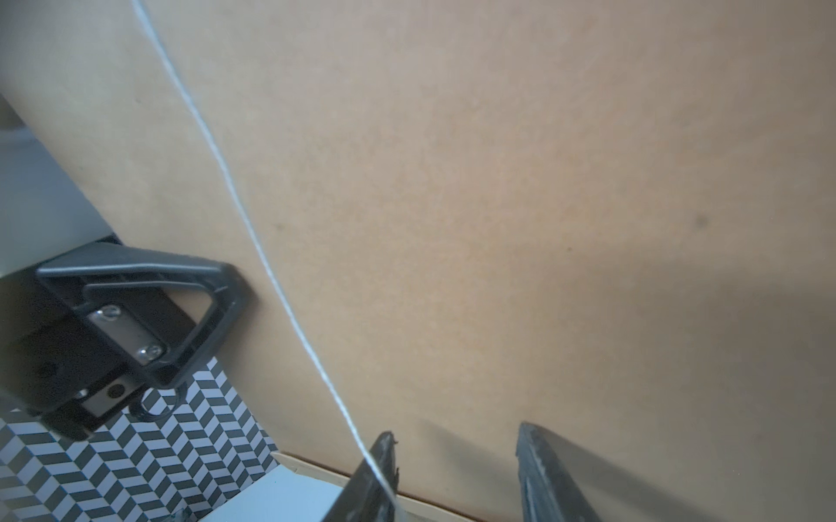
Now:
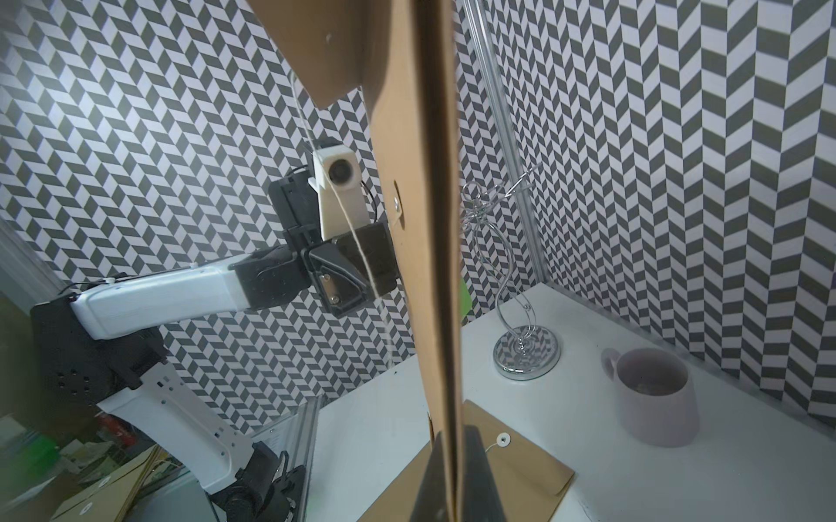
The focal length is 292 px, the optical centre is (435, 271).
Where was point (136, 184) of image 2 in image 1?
out of view
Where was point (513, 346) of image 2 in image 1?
hidden
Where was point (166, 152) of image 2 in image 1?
out of view
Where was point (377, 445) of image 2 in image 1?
out of view
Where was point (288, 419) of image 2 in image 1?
out of view
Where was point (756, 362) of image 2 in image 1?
hidden
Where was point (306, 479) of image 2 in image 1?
out of view
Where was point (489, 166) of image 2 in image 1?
hidden
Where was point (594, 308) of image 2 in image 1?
hidden
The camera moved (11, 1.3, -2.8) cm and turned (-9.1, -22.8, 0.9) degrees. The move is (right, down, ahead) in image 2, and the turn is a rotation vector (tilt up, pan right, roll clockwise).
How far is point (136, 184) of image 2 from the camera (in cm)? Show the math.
In image 1: out of view, so can't triangulate
Depth ≈ 57.1 cm
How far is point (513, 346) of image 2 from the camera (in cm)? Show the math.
In image 1: hidden, so can't triangulate
Depth ≈ 66.8 cm
